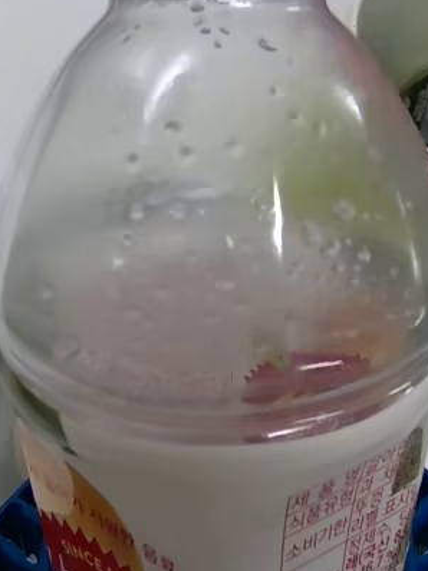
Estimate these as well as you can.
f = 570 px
Is the point at (46, 71) farther from the camera than the point at (401, 33)? Yes
In the actual world, the point at (355, 5) is how far from the point at (46, 71)? Roughly is fine. Approx. 13 inches
What's the z-distance of the point at (71, 20) from the camera? Roughly is fine. Approx. 22 inches
The point at (425, 112) is it farther from camera than the point at (355, 5)? Yes
